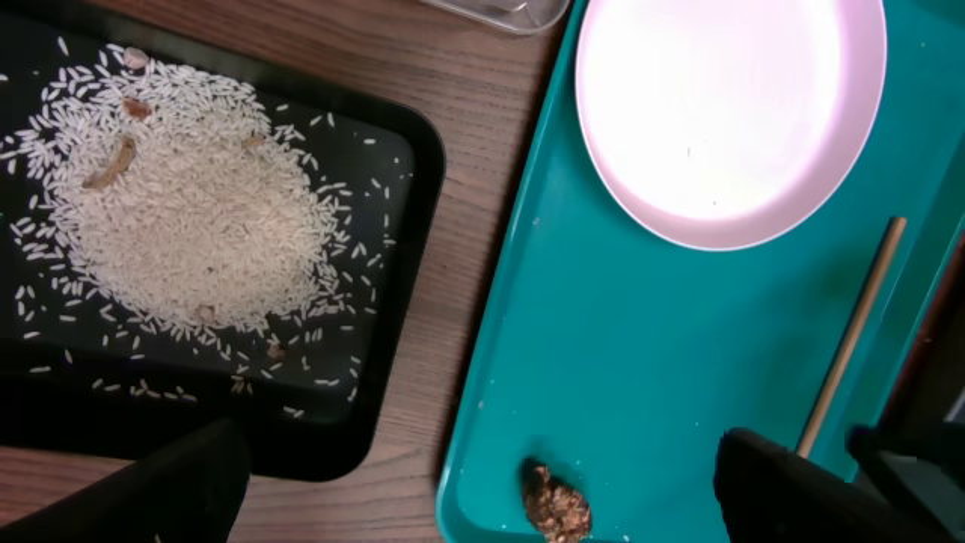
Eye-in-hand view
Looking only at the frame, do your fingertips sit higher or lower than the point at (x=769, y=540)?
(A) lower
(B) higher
B
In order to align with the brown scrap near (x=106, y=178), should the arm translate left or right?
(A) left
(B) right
A
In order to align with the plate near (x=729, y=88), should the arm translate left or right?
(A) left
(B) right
B
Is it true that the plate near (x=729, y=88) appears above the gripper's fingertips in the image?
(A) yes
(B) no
A
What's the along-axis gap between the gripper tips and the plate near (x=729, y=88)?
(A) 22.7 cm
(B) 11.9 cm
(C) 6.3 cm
A
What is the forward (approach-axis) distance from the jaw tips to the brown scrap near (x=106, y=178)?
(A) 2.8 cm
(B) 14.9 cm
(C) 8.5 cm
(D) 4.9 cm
B
